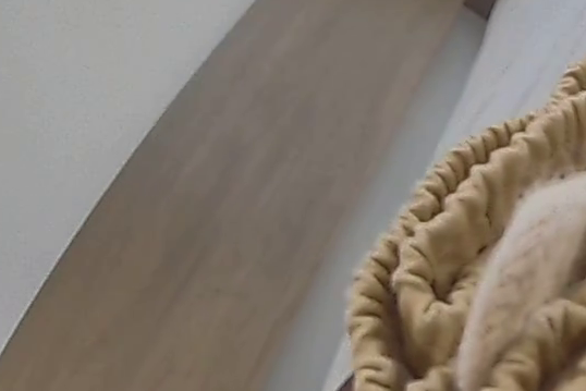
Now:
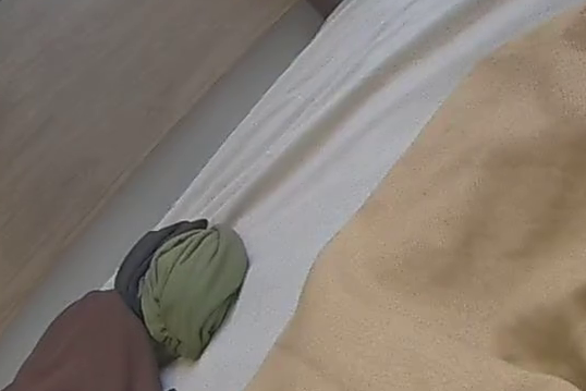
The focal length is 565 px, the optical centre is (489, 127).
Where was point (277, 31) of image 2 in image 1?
[450, 36]
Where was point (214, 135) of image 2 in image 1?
[420, 139]
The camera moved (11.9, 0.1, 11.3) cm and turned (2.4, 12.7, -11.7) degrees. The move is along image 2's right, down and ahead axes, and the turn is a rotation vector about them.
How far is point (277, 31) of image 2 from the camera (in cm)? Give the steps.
Match in image 1: (450, 36)
Lens distortion: too large to triangulate
Depth ≈ 122.4 cm
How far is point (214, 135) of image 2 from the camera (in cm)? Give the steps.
Match in image 1: (420, 139)
Lens distortion: too large to triangulate
Depth ≈ 104.1 cm
